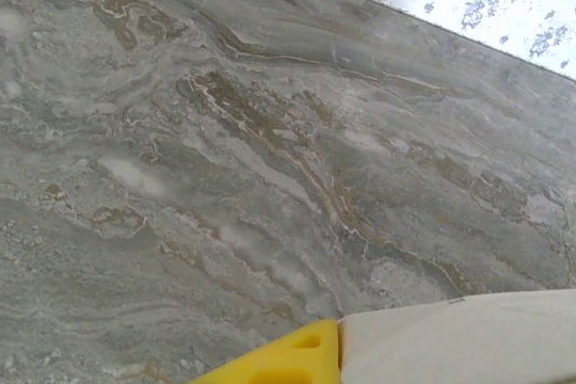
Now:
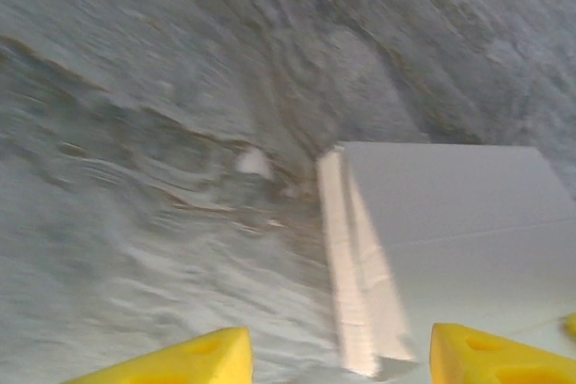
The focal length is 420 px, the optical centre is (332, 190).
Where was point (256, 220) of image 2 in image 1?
out of view
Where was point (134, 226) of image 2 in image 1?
out of view
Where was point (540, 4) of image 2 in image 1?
[547, 140]
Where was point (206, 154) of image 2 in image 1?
out of view
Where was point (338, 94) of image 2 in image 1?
hidden
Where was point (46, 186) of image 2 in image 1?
out of view
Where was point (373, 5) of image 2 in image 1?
[402, 216]
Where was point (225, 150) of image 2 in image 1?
out of view
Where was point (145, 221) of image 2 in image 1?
out of view
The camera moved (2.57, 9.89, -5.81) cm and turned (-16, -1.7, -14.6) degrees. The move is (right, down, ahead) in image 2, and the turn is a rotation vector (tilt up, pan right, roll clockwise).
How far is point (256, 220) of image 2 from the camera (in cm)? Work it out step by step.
Same point in image 1: out of view, so can't triangulate
Depth by eye ≈ 24.5 cm
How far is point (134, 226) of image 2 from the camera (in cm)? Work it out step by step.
Same point in image 1: out of view, so can't triangulate
Depth by eye ≈ 21.1 cm
